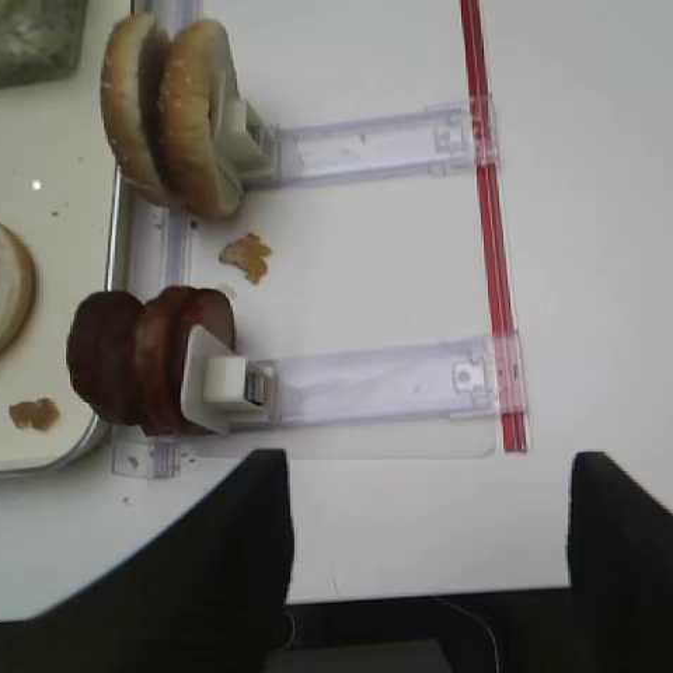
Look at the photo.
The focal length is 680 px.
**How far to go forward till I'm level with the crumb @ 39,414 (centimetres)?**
approximately 19.4 centimetres

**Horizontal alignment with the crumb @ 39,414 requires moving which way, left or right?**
left

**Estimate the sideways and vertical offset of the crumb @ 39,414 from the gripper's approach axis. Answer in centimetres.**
left by 18.7 centimetres and down by 9.3 centimetres

